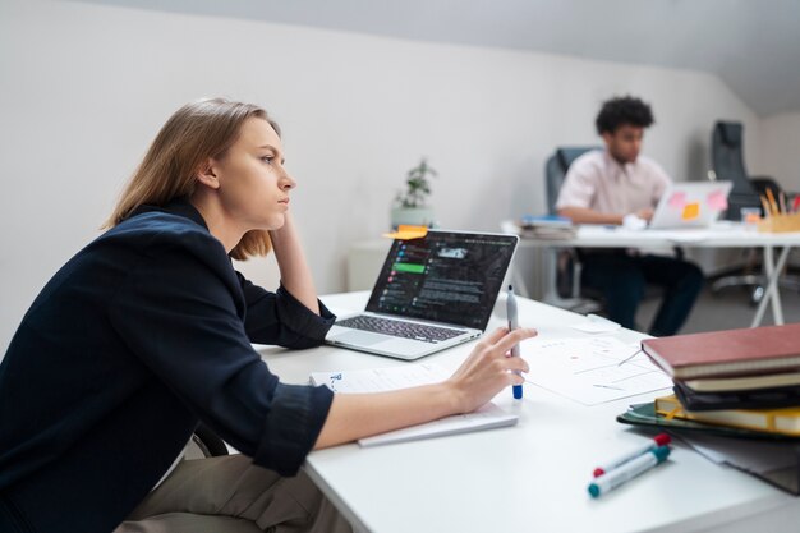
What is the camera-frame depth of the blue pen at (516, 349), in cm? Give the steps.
Edge pixels: (510, 284), (518, 400)
Actual size parallel to the image plane ≈ 19.9 cm
Size in the image = √((518 − 510)² + (400 − 284)²) = 116 px
Focal length ≈ 640 px
Depth = focal length × actual size / size in the image = 640 × 19.9 / 116 = 109.8 cm
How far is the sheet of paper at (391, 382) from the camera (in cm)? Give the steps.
Edge pixels: (309, 381), (517, 420)
Actual size parallel to the image plane ≈ 35.4 cm
Size in the image = √((517 − 309)² + (420 − 381)²) = 212 px
Depth = focal length × actual size / size in the image = 640 × 35.4 / 212 = 106.9 cm
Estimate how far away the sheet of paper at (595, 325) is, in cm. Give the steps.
Edge pixels: (573, 325), (623, 327)
Actual size parallel to the image plane ≈ 11.7 cm
Size in the image = √((623 − 573)² + (327 − 325)²) = 50 px
Depth = focal length × actual size / size in the image = 640 × 11.7 / 50 = 149.8 cm
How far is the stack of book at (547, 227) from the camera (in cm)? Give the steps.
Edge pixels: (519, 227), (575, 227)
Actual size parallel to the image plane ≈ 24.2 cm
Size in the image = 575 − 519 = 56 px
Depth = focal length × actual size / size in the image = 640 × 24.2 / 56 = 276.6 cm
